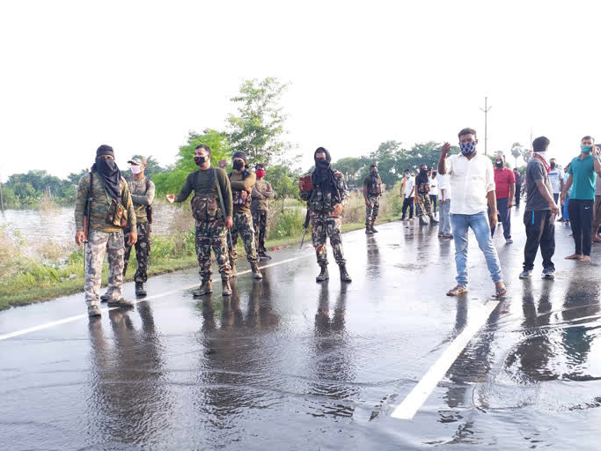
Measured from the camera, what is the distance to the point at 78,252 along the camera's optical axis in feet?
42.7

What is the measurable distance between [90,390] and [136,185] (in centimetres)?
435

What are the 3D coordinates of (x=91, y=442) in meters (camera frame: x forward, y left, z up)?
(3.04, 1.24, -1.29)

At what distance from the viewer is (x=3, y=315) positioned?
6458mm

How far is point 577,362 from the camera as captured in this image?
401cm

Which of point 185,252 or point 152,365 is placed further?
point 185,252

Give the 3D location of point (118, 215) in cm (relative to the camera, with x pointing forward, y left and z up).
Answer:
(651, 232, 13)

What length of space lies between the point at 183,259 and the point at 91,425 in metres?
8.28

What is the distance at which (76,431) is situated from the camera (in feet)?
10.5

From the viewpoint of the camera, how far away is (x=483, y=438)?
288cm

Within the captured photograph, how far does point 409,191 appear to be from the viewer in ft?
64.0

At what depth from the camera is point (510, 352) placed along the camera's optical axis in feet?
14.1

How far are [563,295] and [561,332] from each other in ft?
5.84

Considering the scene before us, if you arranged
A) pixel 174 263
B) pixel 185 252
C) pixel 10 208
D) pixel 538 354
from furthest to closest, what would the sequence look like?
pixel 10 208
pixel 185 252
pixel 174 263
pixel 538 354

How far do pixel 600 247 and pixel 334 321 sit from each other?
7.63 metres

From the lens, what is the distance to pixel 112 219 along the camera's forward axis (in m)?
6.46

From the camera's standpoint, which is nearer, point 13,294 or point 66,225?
point 13,294

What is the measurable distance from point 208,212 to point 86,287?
1.84 metres

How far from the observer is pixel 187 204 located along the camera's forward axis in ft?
69.9

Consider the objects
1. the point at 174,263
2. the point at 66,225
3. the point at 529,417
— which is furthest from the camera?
the point at 66,225

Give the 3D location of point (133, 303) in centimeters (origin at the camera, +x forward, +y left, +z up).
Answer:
(683, 223, -104)

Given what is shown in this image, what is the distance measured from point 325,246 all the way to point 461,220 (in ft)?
6.87

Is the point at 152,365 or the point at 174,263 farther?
the point at 174,263
